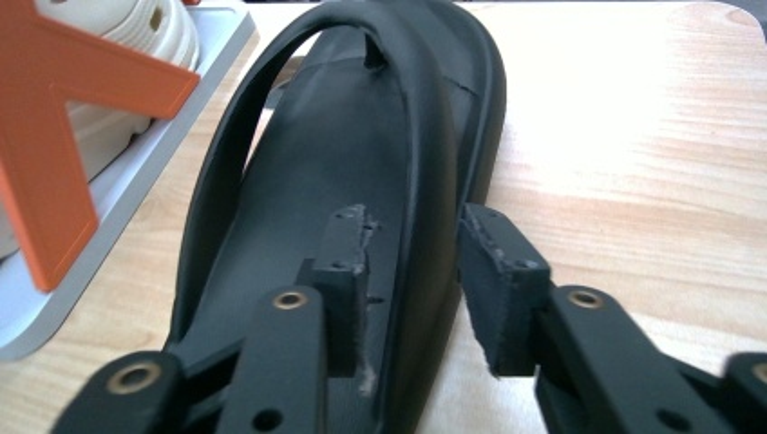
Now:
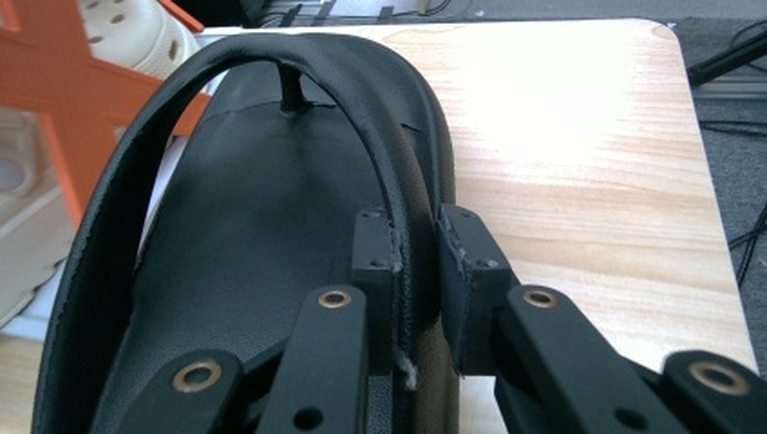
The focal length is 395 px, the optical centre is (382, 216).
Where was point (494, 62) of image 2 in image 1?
[529, 47]
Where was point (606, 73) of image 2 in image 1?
[668, 64]
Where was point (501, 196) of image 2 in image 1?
[533, 209]
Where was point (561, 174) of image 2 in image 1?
[609, 186]
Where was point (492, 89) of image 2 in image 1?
[526, 79]
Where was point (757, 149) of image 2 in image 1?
out of view
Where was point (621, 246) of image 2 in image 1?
[688, 284]
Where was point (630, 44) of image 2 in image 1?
[699, 30]
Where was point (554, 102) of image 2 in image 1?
[602, 97]
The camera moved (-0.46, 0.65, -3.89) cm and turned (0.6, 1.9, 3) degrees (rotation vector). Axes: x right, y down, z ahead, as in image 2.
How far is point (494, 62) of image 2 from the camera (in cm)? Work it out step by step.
Match in image 1: (529, 47)
Lens distortion: small
With the camera's turn undone = (529, 47) rotated by (-0.6, -1.9, -3) degrees = (505, 47)
Shift in y = 47 − 62 = -15 px
Pixels from centre = 47 − 216 = -169 px
Depth = (focal length × move down − pixels from centre × move ahead) / shift = (395 × 0.65 − (-169) × (-3.89)) / (-15) = (256.75 − 657.41) / (-15) = -400.66 / (-15) = 26.7 cm
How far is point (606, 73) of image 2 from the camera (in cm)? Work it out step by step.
Match in image 1: (668, 64)
Lens distortion: small
With the camera's turn undone = (668, 64) rotated by (-0.6, -1.9, -3) degrees = (639, 58)
Shift in x = 639 − 606 = 33 px
Pixels from centre = 639 − 382 = 257 px
Depth = (focal length × move right − pixels from centre × move ahead) / shift = (395 × (-0.46) − 257 × (-3.89)) / 33 = (-181.7 − (-999.73)) / 33 = 818.03 / 33 = 24.8 cm
